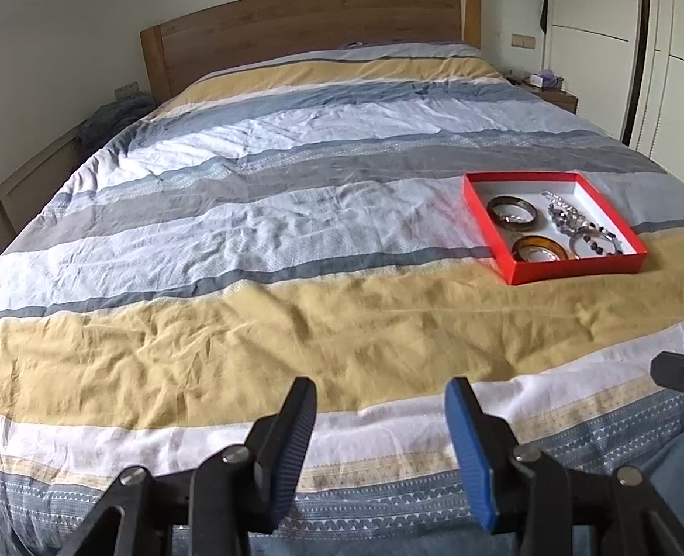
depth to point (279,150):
741 mm
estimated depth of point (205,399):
293 mm
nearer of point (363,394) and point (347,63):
Point (363,394)
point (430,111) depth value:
897 mm
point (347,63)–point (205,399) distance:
1511 mm
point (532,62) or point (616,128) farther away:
Point (532,62)
